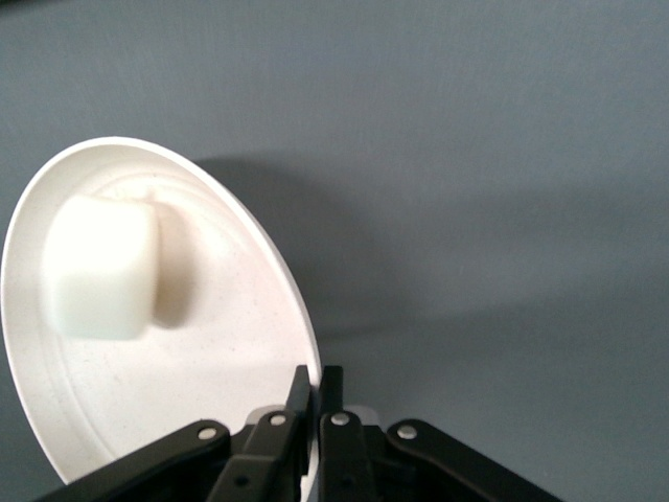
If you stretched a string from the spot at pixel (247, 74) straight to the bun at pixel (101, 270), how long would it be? 125mm
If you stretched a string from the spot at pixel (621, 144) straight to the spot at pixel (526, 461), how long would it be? 210mm
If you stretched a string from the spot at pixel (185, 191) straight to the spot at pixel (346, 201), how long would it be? 87mm
